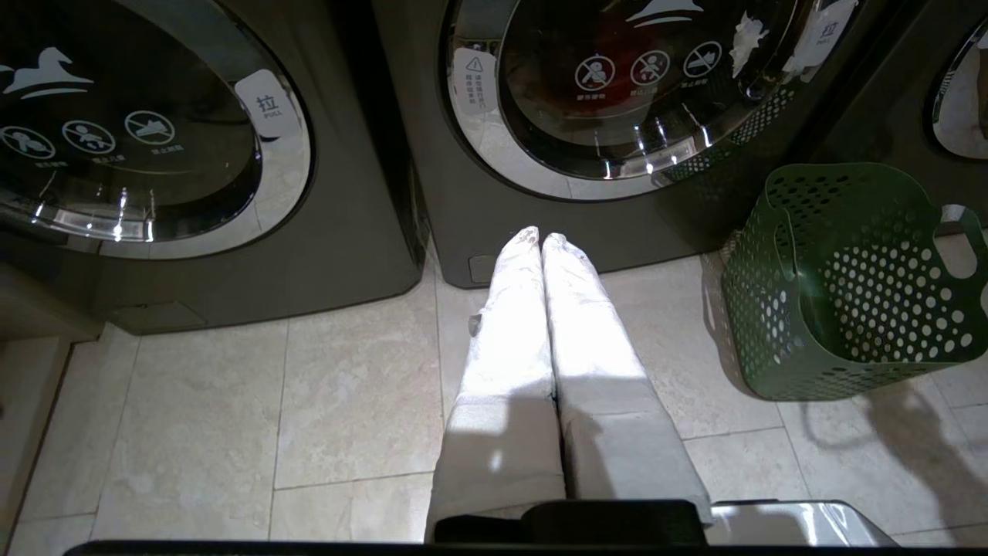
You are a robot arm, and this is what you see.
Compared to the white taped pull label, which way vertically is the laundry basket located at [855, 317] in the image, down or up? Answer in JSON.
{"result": "down"}
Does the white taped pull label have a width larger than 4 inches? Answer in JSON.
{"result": false}
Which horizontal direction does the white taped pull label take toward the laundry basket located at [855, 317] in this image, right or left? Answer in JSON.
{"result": "right"}
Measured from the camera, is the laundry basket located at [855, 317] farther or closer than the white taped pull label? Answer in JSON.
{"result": "farther"}
